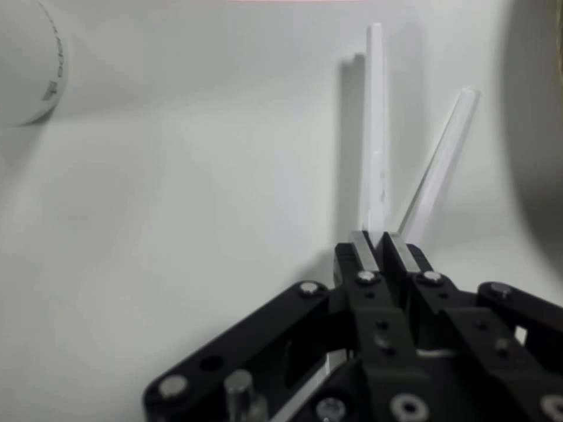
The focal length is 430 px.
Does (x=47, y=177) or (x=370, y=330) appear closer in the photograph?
(x=370, y=330)

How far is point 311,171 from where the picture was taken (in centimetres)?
19.3

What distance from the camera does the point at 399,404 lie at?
0.241 ft

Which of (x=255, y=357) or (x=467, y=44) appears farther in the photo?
(x=467, y=44)

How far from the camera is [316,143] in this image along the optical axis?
0.191m

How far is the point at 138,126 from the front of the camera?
0.184m

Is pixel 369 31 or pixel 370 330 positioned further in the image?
pixel 369 31

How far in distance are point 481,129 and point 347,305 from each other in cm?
12.4

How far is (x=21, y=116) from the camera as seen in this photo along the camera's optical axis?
16.2cm

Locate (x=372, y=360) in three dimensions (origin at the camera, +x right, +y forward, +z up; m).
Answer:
(0.019, 0.088, -0.031)

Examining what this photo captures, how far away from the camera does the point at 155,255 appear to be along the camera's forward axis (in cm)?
19.6

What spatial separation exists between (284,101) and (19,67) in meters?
0.096

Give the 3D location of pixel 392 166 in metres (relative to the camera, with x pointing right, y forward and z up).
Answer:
(0.051, 0.196, 0.020)

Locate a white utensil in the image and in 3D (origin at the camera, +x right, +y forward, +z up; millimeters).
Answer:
[376, 118], at (40, 179, 39)

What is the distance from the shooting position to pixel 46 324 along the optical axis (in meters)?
0.198

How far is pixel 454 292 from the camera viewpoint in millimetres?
122

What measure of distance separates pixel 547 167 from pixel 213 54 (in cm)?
16.3
